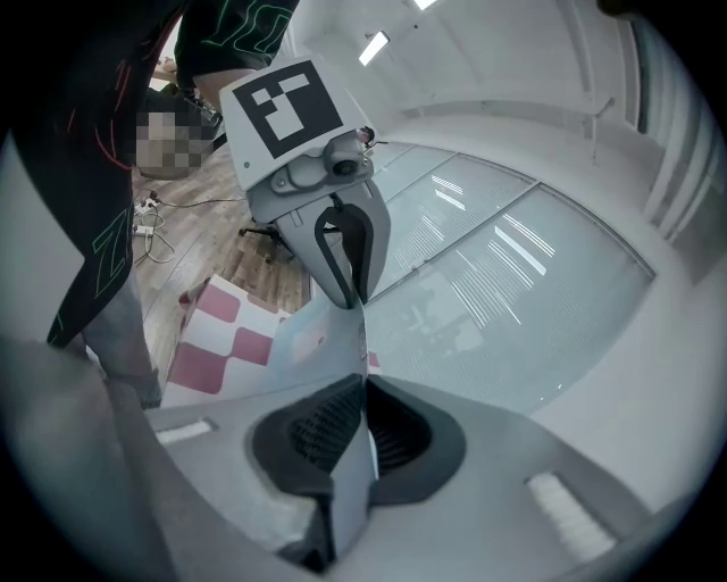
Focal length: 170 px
The point at (409, 216) has a depth from the camera of 1.6 m.
The depth of the point at (298, 289) is 1.8 m.
The distance between the lens and the point at (473, 165) is 1.4 m.
In camera coordinates, the point at (414, 214) has a depth of 1.5 m.
